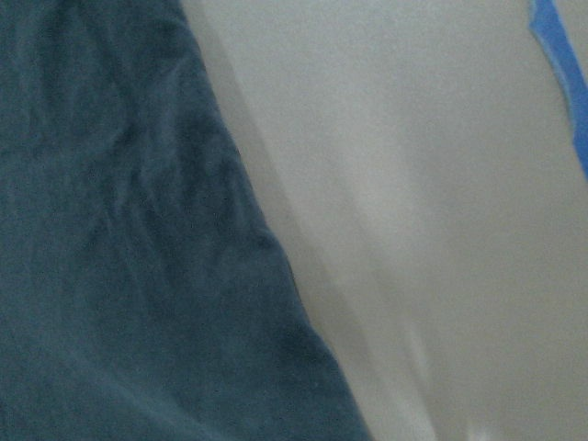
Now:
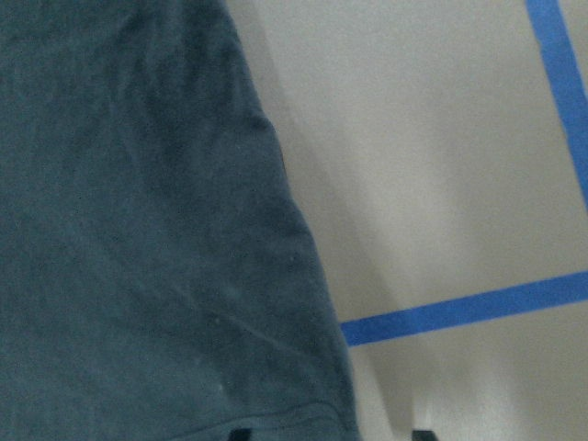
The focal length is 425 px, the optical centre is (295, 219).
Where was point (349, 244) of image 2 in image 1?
[391, 398]
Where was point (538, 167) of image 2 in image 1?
out of view
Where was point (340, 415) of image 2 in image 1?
out of view
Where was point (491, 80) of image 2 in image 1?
[536, 225]
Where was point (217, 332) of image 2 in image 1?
out of view
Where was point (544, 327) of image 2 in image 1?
out of view
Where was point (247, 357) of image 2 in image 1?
out of view
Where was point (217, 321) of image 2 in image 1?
out of view
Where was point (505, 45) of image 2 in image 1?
[550, 188]
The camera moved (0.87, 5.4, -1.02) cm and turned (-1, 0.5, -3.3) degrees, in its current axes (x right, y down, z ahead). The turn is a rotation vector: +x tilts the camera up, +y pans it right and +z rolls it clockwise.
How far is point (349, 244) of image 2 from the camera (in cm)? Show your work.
Match in image 1: (391, 398)
Lens distortion: small
With the camera's turn undone = (391, 398) rotated by (1, -0.5, 3.3) degrees = (376, 394)
Shift in y = 394 - 244 = 150 px
Pixels from centre = 394 - 219 = 175 px
Depth = (focal length * move down - pixels from centre * move ahead) / shift = (425 * 5.4 - 175 * (-1.02)) / 150 = (2295 - (-178.5)) / 150 = 2473.5 / 150 = 16.5 cm
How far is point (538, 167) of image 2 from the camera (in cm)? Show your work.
Match in image 1: out of view, so can't triangulate
Estimated depth ~ 14.8 cm
